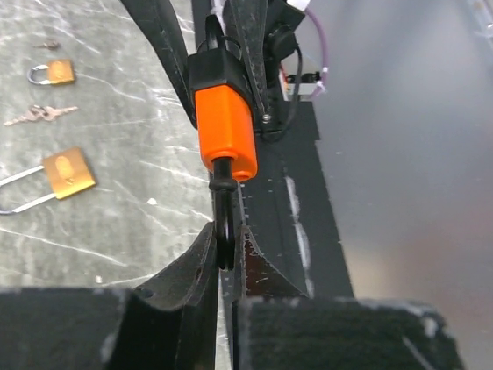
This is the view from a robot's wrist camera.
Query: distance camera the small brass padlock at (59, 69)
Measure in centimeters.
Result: About 46.0cm
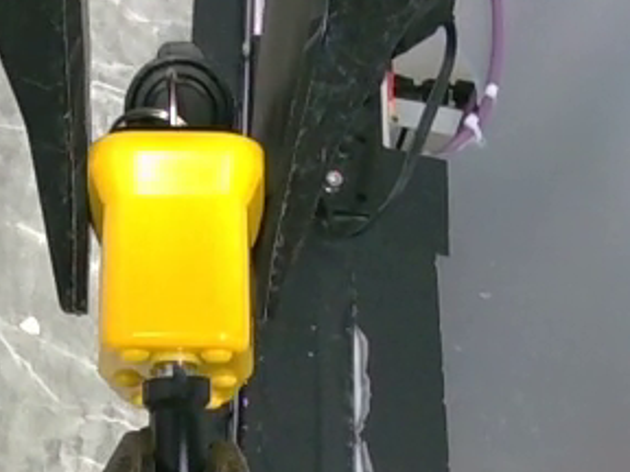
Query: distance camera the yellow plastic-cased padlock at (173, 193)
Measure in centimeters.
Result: About 13.1cm
